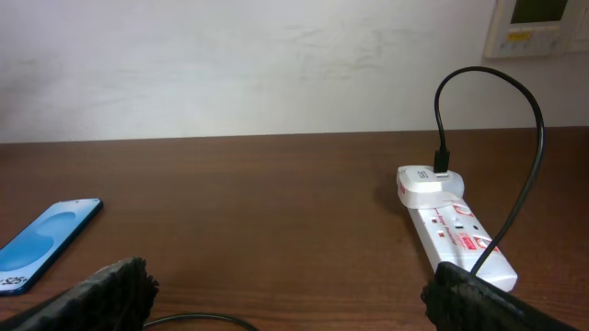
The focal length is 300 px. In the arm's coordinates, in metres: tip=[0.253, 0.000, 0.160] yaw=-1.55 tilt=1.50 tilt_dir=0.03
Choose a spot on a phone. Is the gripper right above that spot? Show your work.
Phone: at (29, 254)
Going straight down, the gripper lands: below the image
Gap right in the image: about -0.315 m
Gap up in the image: about 0.181 m
Image right, in the arm's axes = (cos(yaw), sin(yaw)) = (cos(-1.55), sin(-1.55)) = (0.021, -1.000)
Image up, in the arm's axes = (-sin(yaw), cos(yaw)) = (1.000, 0.021)
Move = gap right * image right + gap up * image up = -0.315 * (0.021, -1.000) + 0.181 * (1.000, 0.021) = (0.174, 0.319) m
Target = tip + move = (0.253, 0.000) + (0.174, 0.319) = (0.427, 0.319) m
Distance to move = sqrt(0.174^2 + 0.319^2) = 0.363 m
Lined up (within 0.02 m)? 0.363 >= 0.02, so no
